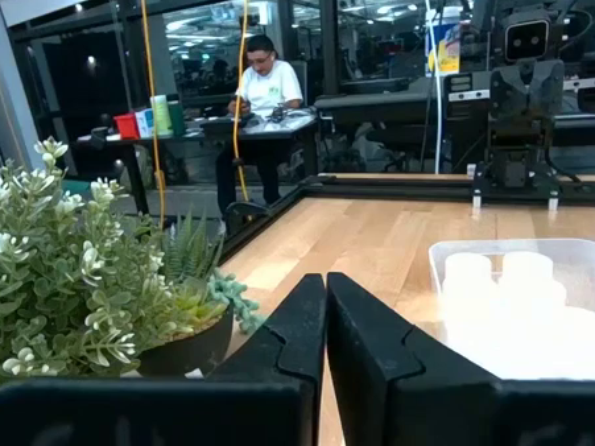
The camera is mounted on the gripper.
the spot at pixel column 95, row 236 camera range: 21 cm.
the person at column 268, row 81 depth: 253 cm.
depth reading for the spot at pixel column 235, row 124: 218 cm.
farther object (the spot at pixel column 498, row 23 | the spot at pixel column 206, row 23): The spot at pixel column 206, row 23.
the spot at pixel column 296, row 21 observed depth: 315 cm.
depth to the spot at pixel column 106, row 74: 362 cm.
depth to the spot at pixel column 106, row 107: 371 cm.
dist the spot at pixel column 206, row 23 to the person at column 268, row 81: 134 cm.
